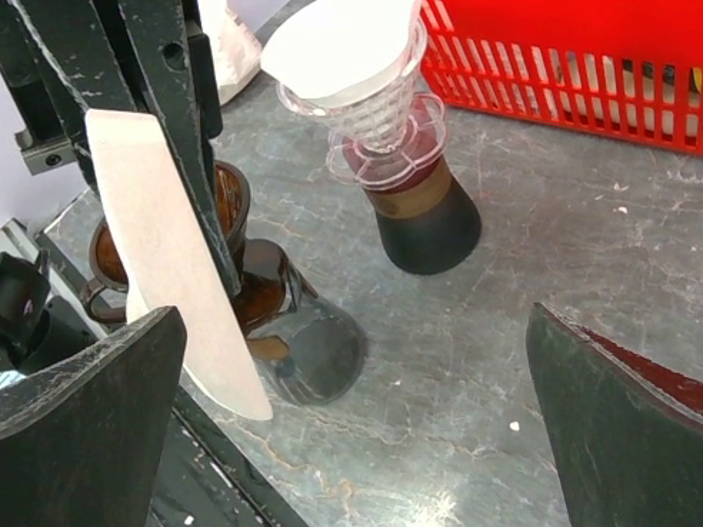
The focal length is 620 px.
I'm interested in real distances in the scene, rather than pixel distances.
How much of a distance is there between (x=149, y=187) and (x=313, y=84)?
0.202 meters

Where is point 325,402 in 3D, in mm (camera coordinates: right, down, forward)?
(-21, 113, 507)

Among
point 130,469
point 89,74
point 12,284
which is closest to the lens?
point 130,469

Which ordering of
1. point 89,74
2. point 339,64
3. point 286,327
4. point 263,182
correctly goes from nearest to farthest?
point 89,74
point 339,64
point 286,327
point 263,182

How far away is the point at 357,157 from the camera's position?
1.485 feet

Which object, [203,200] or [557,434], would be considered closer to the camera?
[557,434]

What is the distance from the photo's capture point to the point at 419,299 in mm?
532

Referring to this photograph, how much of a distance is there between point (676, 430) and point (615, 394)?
18 millimetres

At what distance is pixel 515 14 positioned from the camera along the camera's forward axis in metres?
0.468

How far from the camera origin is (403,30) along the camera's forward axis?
0.357 metres

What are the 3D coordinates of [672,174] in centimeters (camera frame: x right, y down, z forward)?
(26.8, -7.4, 50.5)

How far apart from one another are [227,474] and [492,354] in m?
0.240

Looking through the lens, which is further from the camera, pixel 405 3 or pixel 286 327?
pixel 286 327

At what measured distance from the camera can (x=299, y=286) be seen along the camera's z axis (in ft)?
1.435

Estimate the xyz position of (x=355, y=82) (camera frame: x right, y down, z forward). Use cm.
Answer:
(0.2, -10.5, 35.4)

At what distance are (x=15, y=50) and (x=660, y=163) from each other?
489 mm

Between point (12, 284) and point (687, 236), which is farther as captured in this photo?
point (12, 284)

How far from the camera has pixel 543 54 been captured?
0.488m

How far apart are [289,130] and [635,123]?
1.266 ft

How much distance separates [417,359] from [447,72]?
0.277 metres

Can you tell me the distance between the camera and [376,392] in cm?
49.9

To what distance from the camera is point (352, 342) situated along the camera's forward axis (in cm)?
50.3

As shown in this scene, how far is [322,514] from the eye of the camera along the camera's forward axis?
0.461 m
